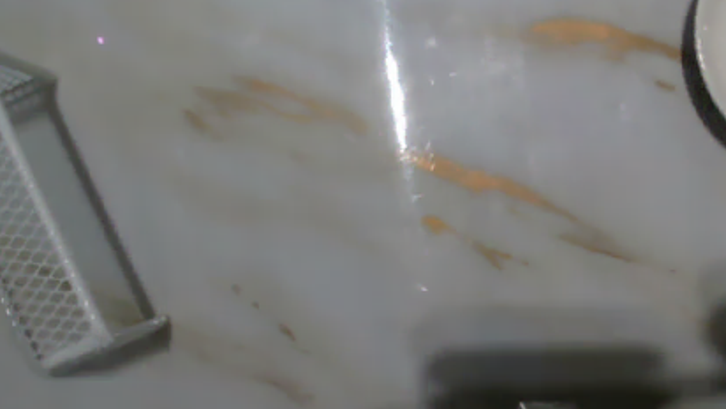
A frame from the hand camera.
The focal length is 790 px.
Where along the depth axis is the point at column 162, row 221, counting from the camera? Tell me briefly. 33.5 cm.
What's the z-distance of the point at column 580, row 235 from the camera? Tell me briefly. Around 32.1 cm.
Would you say the point at column 339, row 140 sits under 70 cm away from the camera? Yes.
